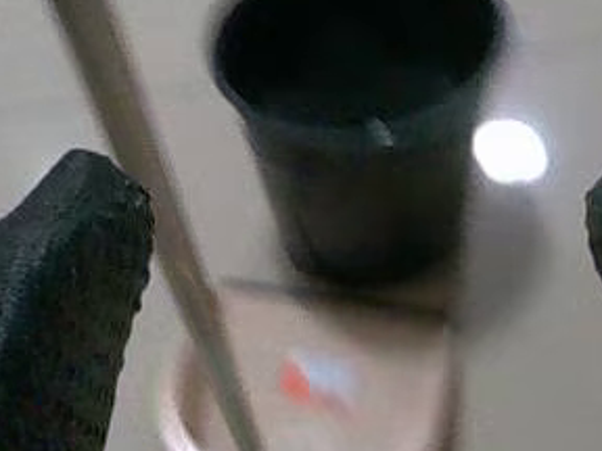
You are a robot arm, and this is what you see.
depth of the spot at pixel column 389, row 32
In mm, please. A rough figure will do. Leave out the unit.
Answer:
789
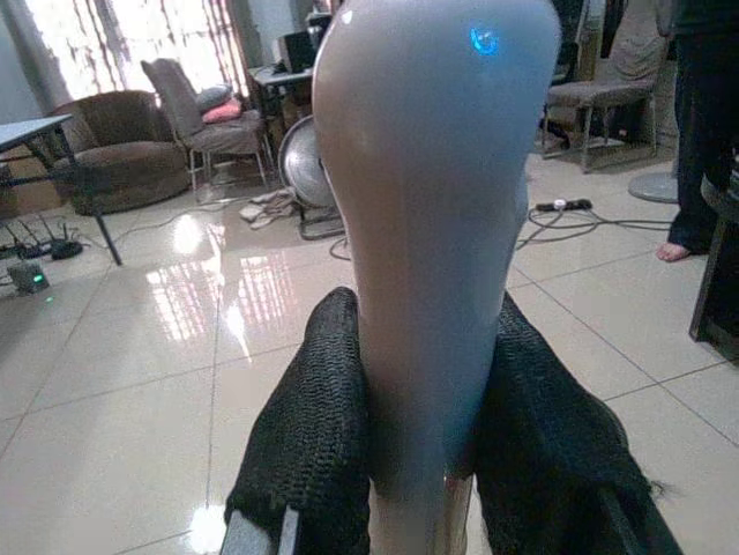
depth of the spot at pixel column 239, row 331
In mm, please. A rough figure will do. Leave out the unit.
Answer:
1509
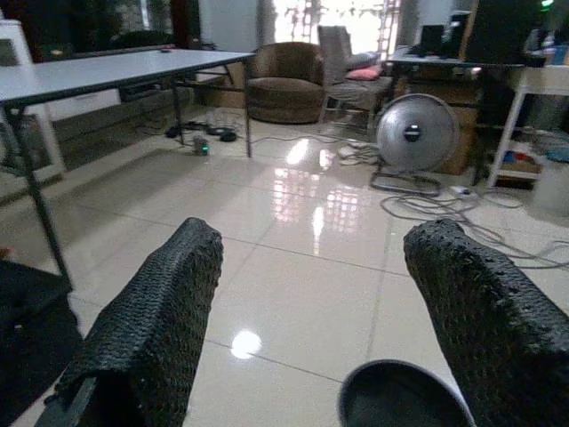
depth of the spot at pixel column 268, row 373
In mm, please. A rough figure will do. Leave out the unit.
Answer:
994
